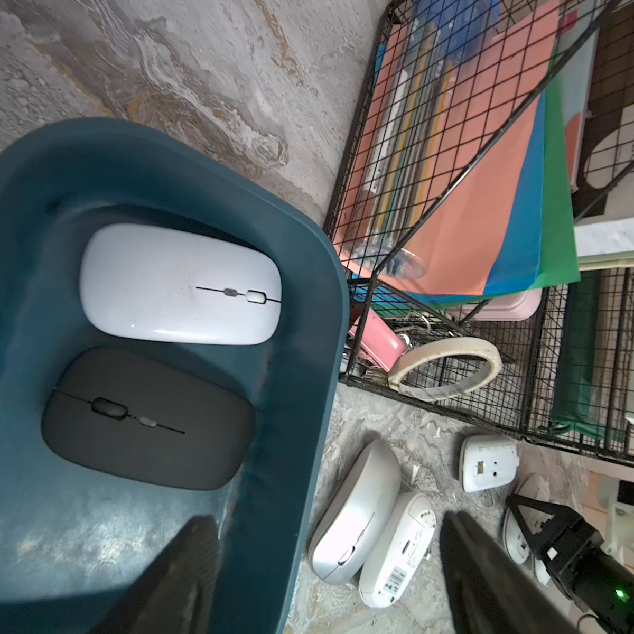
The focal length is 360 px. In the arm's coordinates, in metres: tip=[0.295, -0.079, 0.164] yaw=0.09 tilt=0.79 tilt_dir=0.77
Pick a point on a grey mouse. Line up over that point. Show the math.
Grey mouse: at (135, 419)
Spot straight below the gripper: (186, 422)
Gap right in the picture ≈ -0.025 m
Gap up in the picture ≈ 0.005 m
Picture right, in the arm's axes = (cos(yaw), sin(yaw)) = (cos(0.09), sin(0.09)) = (0.996, 0.090)
Picture up, in the arm's axes = (-sin(yaw), cos(yaw)) = (-0.090, 0.996)
Move = gap right × picture right + gap up × picture up = -0.025 × (0.996, 0.090) + 0.005 × (-0.090, 0.996) = (-0.025, 0.003) m
New position = tip + move = (0.295, -0.079) + (-0.025, 0.003) = (0.270, -0.076) m
Distance to move = √((-0.025)² + 0.003²) = 0.025 m
Lined up before moving (within 0.02 m)? 0.025 ≥ 0.02, so no
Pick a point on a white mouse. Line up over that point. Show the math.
White mouse: at (170, 285)
Spot straight below the gripper: (186, 422)
Gap right in the picture ≈ -0.008 m
Gap up in the picture ≈ 0.069 m
Picture right, in the arm's axes = (cos(yaw), sin(yaw)) = (cos(0.09), sin(0.09)) = (0.996, 0.090)
Picture up, in the arm's axes = (-sin(yaw), cos(yaw)) = (-0.090, 0.996)
Move = gap right × picture right + gap up × picture up = -0.008 × (0.996, 0.090) + 0.069 × (-0.090, 0.996) = (-0.014, 0.068) m
New position = tip + move = (0.295, -0.079) + (-0.014, 0.068) = (0.281, -0.011) m
Distance to move = √((-0.014)² + 0.068²) = 0.069 m
Lined up before moving (within 0.02 m)? 0.069 ≥ 0.02, so no
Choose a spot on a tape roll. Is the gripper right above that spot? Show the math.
Tape roll: at (456, 346)
Spot straight below the gripper: (186, 422)
Gap right in the picture ≈ 0.174 m
Gap up in the picture ≈ 0.033 m
Picture right, in the arm's axes = (cos(yaw), sin(yaw)) = (cos(0.09), sin(0.09)) = (0.996, 0.090)
Picture up, in the arm's axes = (-sin(yaw), cos(yaw)) = (-0.090, 0.996)
Move = gap right × picture right + gap up × picture up = 0.174 × (0.996, 0.090) + 0.033 × (-0.090, 0.996) = (0.170, 0.049) m
New position = tip + move = (0.295, -0.079) + (0.170, 0.049) = (0.465, -0.030) m
Distance to move = √(0.170² + 0.049²) = 0.177 m
Lined up (within 0.02 m)? 0.177 ≥ 0.02, so no
